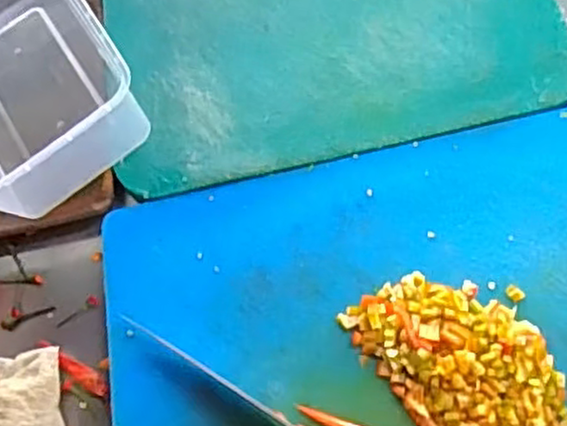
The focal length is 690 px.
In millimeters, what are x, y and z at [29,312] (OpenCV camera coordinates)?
(-197, 76, 560)

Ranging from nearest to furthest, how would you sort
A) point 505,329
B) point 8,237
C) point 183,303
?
point 505,329
point 183,303
point 8,237

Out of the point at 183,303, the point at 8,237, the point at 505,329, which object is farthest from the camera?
the point at 8,237

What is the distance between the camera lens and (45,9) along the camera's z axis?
650mm

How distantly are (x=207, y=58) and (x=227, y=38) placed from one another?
0.03m

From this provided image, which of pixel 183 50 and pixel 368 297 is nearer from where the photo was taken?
pixel 368 297

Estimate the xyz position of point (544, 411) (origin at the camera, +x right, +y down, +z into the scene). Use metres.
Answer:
(0.169, 0.128, 0.449)

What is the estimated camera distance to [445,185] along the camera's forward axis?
1.723 feet

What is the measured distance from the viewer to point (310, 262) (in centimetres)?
51.8

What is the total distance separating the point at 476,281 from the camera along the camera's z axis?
1.625 feet

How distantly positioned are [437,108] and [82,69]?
310 millimetres

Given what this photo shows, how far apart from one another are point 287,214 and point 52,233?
0.20 meters

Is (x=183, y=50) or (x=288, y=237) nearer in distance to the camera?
(x=288, y=237)

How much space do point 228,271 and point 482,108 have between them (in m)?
0.24

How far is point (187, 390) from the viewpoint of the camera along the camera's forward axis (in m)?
0.51

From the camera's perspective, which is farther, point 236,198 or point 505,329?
point 236,198

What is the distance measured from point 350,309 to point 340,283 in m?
0.02

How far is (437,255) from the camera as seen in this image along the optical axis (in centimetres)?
50.7

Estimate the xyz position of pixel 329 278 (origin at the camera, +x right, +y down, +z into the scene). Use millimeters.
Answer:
(34, 48, 510)

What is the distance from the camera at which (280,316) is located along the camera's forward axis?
50.9cm

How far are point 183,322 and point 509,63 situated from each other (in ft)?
1.07

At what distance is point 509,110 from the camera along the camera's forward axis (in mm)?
535

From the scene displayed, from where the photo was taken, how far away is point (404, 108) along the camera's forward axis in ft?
1.80
